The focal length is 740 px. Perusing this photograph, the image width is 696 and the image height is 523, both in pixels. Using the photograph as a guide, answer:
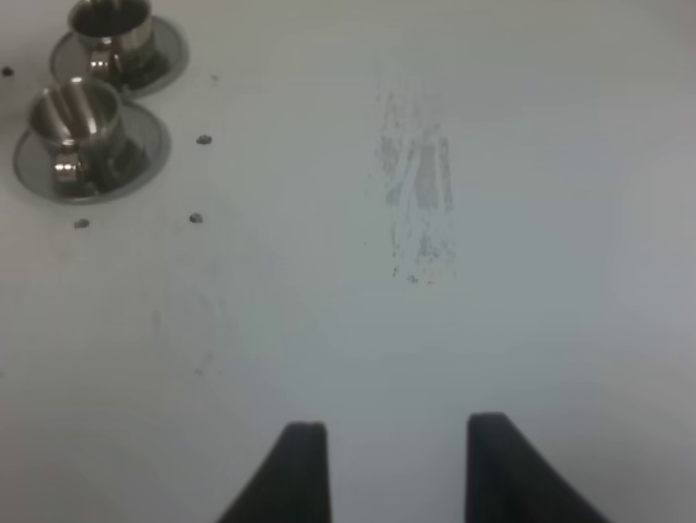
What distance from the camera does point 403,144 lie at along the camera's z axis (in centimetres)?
48.0

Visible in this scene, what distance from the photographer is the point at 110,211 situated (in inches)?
17.91

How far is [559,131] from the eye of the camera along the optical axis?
18.97 inches

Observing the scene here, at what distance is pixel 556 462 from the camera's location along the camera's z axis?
0.349 meters

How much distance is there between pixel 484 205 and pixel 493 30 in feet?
0.558

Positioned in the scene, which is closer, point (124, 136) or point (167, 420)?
point (167, 420)

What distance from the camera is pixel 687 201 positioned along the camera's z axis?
442 millimetres

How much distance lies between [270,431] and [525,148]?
242mm

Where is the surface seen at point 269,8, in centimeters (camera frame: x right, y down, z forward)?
(-6.0, -19.3, 57.5)

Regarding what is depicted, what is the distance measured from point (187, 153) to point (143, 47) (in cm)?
9.3

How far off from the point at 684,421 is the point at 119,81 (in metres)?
0.407

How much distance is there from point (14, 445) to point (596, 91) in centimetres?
40.9

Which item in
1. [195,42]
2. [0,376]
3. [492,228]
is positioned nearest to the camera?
[0,376]

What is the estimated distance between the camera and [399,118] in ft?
1.625

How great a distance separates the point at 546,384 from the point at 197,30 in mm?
366

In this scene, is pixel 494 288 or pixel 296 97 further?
pixel 296 97

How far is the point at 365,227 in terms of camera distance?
1.442 feet

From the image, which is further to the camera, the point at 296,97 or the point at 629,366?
the point at 296,97

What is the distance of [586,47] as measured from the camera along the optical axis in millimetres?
532

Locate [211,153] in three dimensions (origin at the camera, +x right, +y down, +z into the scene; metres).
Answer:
(-0.088, -0.070, 0.482)

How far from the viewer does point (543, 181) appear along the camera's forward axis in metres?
0.456

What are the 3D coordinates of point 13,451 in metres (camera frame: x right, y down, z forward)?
(-0.160, 0.091, 0.363)

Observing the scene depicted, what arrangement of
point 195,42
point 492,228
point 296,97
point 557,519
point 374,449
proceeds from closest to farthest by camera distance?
point 557,519, point 374,449, point 492,228, point 296,97, point 195,42
